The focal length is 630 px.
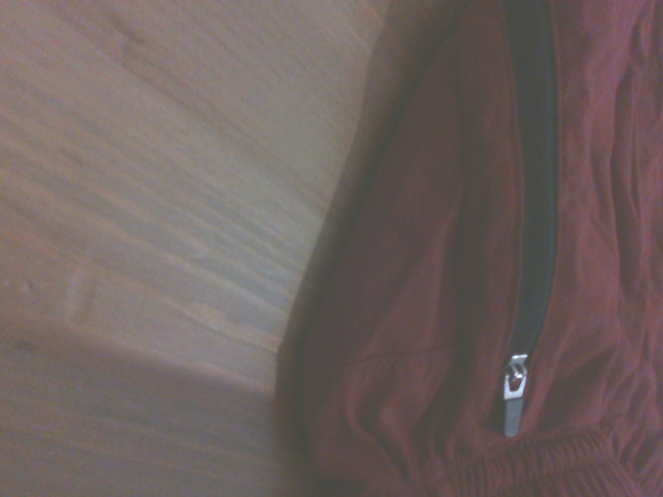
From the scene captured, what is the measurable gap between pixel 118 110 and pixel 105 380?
0.044 m

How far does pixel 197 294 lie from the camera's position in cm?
11.6

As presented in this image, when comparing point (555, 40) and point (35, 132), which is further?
point (555, 40)

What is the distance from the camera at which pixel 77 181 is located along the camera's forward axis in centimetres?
9.8

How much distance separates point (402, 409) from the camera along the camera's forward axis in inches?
5.57

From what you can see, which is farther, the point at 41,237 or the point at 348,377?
the point at 348,377

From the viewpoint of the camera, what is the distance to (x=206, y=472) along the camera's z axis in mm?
119

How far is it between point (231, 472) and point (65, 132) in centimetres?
7.1

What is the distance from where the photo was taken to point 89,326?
10.0 centimetres

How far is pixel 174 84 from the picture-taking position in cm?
11.0

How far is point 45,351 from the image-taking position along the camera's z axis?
9.5 centimetres

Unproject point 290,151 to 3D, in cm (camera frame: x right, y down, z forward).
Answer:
(-0.8, -2.2, 13.1)

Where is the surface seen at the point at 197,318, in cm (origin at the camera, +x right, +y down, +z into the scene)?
(-2.4, 1.2, 11.6)

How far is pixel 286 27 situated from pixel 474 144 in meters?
0.050

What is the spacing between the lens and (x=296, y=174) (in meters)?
0.133

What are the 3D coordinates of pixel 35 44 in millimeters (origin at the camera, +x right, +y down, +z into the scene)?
(-43, -31, 92)

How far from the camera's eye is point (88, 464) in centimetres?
10.1

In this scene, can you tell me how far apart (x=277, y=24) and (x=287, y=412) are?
8.1cm

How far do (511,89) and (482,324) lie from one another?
55 mm
